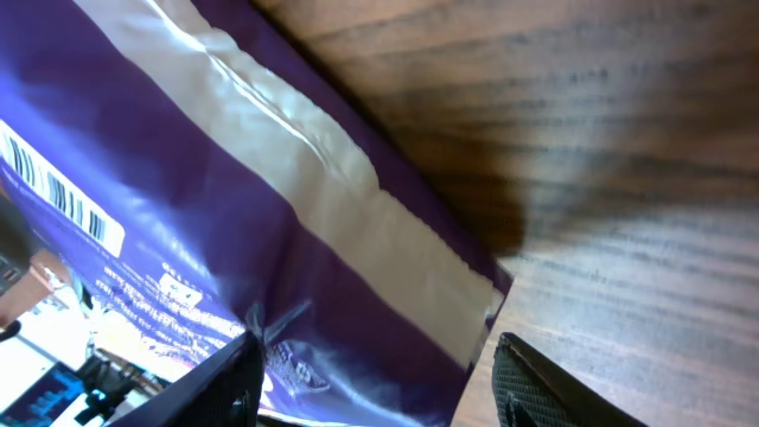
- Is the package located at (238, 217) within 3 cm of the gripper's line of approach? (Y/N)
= N.
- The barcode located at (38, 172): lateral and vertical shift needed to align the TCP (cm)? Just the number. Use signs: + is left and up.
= [7.7, 4.3]
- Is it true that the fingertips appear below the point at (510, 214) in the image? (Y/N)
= Y.
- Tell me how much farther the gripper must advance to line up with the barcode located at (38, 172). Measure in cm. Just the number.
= 1.0
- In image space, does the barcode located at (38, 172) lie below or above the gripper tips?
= Above.
